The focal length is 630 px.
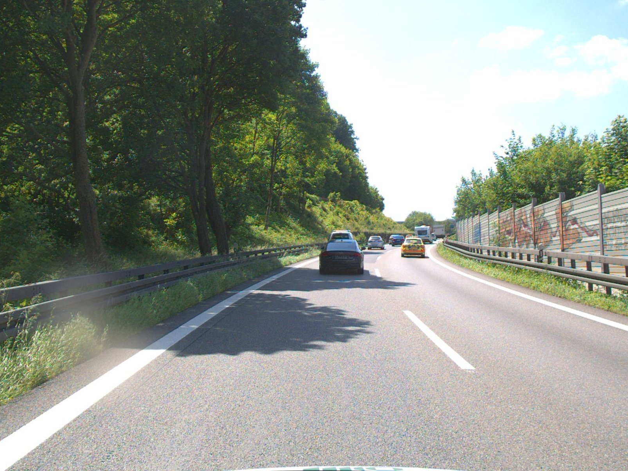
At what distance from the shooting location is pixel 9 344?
697cm

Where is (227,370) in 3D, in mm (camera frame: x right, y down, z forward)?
(-986, 1462, 7219)

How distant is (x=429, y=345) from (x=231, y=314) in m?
4.59

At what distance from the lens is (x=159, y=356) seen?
812cm

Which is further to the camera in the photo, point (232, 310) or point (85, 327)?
point (232, 310)

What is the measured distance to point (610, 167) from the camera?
26615 millimetres

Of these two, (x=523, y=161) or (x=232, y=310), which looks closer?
(x=232, y=310)

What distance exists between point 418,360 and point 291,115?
196 ft

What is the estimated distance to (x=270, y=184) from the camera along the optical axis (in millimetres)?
64902

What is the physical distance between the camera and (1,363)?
20.4 ft

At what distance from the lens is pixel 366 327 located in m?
10.9

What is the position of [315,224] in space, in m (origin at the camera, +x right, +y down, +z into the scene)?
(0.18, -1.32, 79.40)

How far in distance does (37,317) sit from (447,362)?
518cm

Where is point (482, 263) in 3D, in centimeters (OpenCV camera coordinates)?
(864, 139, 3236)

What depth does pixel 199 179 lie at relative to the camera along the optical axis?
89.4 ft

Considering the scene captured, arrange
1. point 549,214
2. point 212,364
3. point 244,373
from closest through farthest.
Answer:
point 244,373, point 212,364, point 549,214

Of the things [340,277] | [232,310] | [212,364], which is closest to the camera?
[212,364]

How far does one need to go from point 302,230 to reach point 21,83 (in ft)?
187

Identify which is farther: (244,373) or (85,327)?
(85,327)

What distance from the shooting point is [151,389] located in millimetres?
6364

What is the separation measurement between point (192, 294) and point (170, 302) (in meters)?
1.62

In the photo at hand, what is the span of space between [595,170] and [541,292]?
10.5m

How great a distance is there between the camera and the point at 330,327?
10.9 metres
